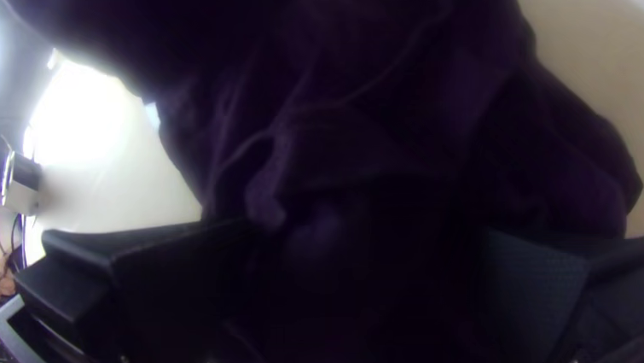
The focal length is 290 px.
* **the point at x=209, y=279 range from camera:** 7.8 cm
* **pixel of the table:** x=118, y=166
